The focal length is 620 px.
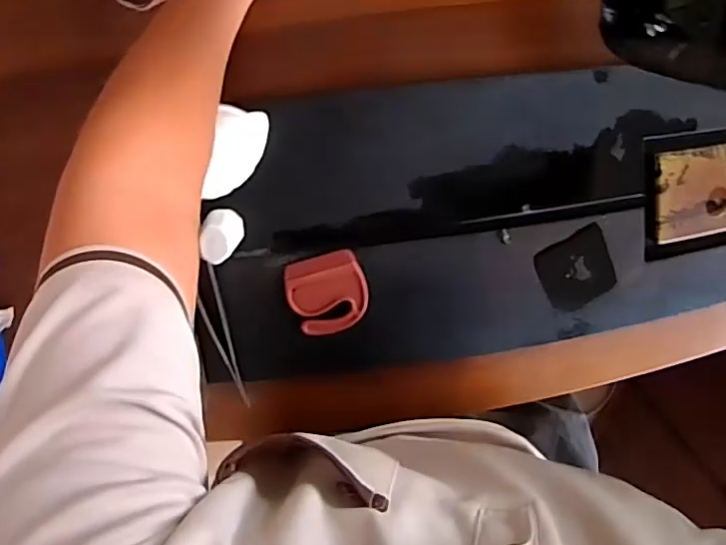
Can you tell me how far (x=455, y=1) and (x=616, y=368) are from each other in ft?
1.416

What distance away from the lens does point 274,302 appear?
54.2cm

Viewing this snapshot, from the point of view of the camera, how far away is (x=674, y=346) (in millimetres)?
656

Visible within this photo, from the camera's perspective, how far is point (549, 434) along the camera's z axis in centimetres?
69.1

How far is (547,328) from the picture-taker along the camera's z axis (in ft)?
1.895

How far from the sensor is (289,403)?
0.588 meters

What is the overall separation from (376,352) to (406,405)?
0.075 metres

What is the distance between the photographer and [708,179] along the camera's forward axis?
0.535m

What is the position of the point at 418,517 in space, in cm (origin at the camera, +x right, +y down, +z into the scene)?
(2.6, 11.3, 26.5)

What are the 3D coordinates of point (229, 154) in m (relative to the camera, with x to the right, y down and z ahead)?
(-0.105, -0.090, 0.468)

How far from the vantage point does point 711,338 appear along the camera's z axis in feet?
2.163

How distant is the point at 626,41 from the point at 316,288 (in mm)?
324

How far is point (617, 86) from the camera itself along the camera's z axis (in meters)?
0.501

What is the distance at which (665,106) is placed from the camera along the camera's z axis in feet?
1.672

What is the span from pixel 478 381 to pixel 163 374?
44.4 cm

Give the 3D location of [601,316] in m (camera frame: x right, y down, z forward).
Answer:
(0.234, 0.051, 0.580)
